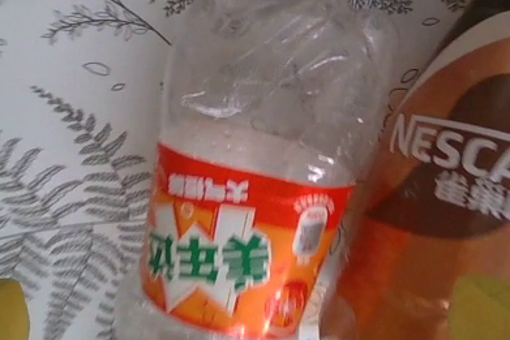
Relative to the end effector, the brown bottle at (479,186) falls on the right.
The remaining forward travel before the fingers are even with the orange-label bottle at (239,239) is 1 inch.
